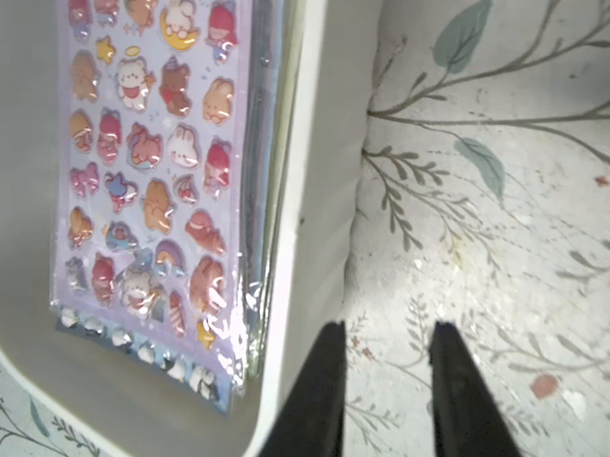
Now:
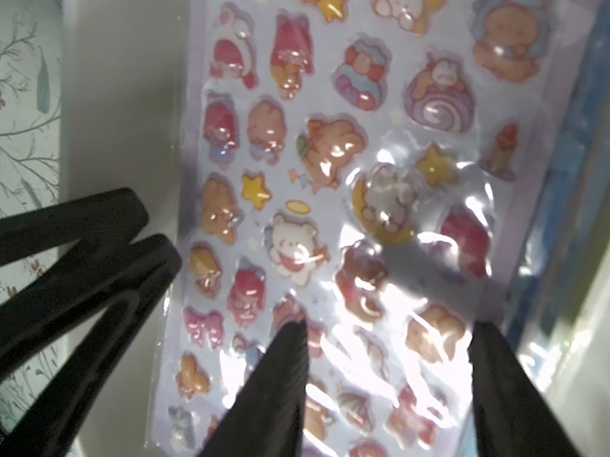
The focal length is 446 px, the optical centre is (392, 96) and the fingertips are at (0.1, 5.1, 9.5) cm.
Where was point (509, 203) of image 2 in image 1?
out of view
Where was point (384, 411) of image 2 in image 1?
[201, 178]
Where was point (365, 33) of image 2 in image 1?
out of view
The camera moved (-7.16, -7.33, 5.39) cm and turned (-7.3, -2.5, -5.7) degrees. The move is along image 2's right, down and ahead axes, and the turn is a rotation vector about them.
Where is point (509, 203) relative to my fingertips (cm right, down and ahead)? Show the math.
Match in image 1: out of view, so can't triangulate
Depth: about 9.0 cm
Right of the camera: about 2.4 cm
Down from the camera: about 2.0 cm
From the fingertips = (right, down, depth) - fingertips = (2.4, 2.0, 9.0) - (0.1, 5.1, 9.5) = (2.3, -3.1, -0.5) cm
Would closing now pinch that exact spot? no
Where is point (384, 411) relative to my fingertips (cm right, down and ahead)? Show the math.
Match in image 1: (201, 178)
Lens distortion: small
Corrected for the turn = (201, 178) rotated by (7.3, 2.5, 5.7) degrees = (222, 102)
Shift in y = 102 - 411 = -309 px
Pixels from centre = 102 - 96 = 6 px
Depth = (focal length * move down - pixels from centre * move ahead) / shift = (446 * (-7.33) - 6 * 5.39) / (-309) = (-3269.18 - 32.34) / (-309) = -3301.52 / (-309) = 10.7 cm
Right of the camera: about -0.2 cm
Down from the camera: about 7.1 cm
From the fingertips = (right, down, depth) - fingertips = (-0.2, 7.1, 10.7) - (0.1, 5.1, 9.5) = (-0.3, 2.0, 1.2) cm
Would closing now pinch that exact spot? no
